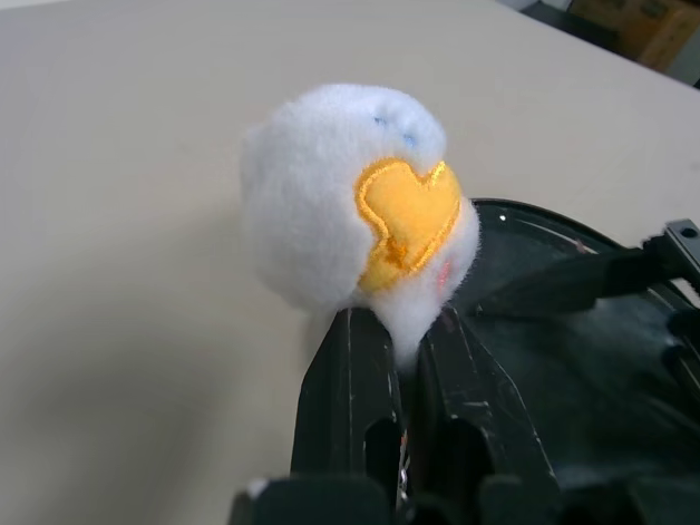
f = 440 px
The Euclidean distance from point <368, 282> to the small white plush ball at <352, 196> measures 0.6 inches.
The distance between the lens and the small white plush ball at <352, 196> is 2.9 inches.
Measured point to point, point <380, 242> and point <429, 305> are 0.6 inches apart.
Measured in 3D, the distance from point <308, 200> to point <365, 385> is 1.2 inches.
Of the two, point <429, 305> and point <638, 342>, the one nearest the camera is point <429, 305>.
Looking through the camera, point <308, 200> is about 2.9 inches away.
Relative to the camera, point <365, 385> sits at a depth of 2.5 inches.
